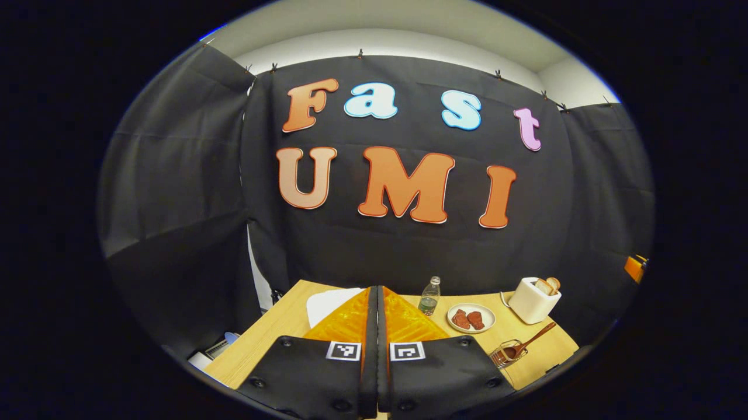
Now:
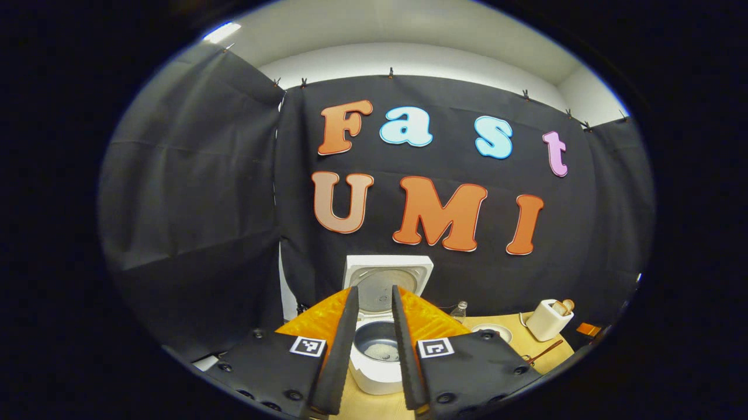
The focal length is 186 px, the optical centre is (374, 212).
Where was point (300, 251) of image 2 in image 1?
[268, 232]
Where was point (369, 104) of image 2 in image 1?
[335, 81]
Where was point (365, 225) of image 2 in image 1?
[329, 199]
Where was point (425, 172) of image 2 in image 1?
[389, 143]
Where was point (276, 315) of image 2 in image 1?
[252, 302]
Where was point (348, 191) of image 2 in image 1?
[312, 165]
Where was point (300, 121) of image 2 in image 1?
[268, 102]
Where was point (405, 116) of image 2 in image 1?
[371, 91]
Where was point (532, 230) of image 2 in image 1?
[505, 202]
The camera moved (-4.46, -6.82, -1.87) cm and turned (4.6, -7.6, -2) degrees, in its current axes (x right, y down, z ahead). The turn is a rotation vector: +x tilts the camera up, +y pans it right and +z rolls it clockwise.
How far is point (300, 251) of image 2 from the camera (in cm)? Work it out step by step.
In image 1: (268, 232)
Lens distortion: too large to triangulate
Estimated depth ~ 100.4 cm
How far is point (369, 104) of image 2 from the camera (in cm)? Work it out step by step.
In image 1: (335, 81)
Lens distortion: too large to triangulate
Estimated depth ~ 77.0 cm
